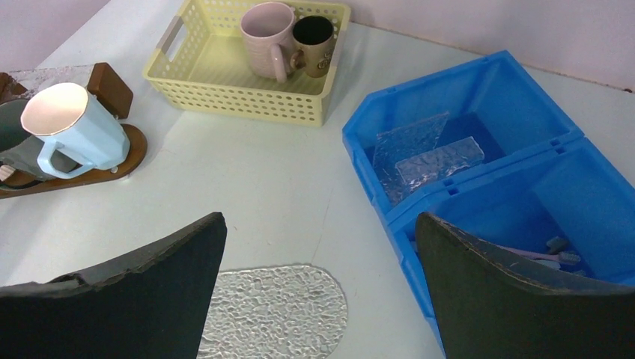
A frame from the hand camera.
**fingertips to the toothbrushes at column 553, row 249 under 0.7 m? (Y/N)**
Y

